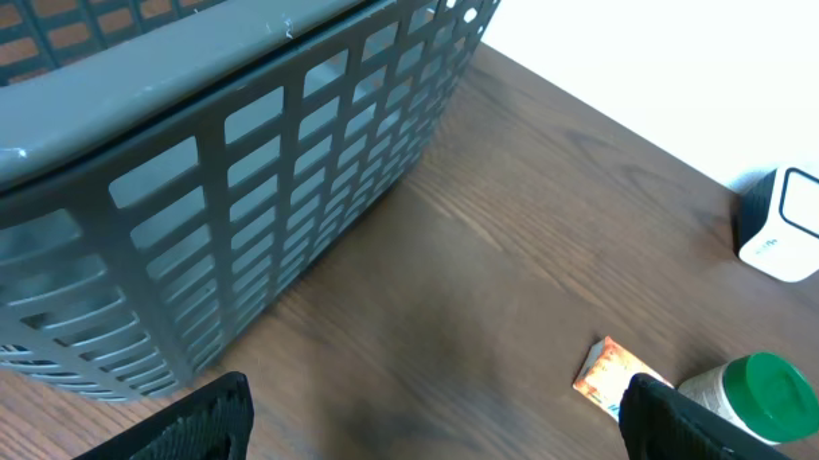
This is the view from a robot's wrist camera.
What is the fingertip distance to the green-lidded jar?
approximately 35.2 centimeters
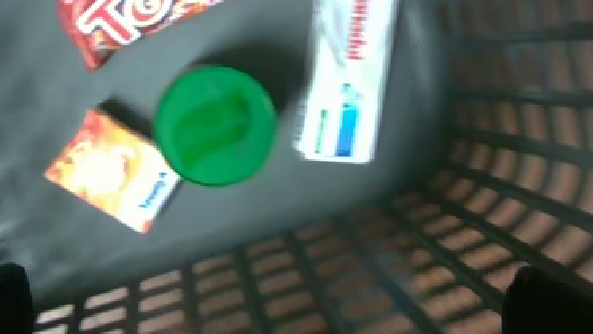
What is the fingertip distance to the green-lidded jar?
approximately 18.9 centimeters
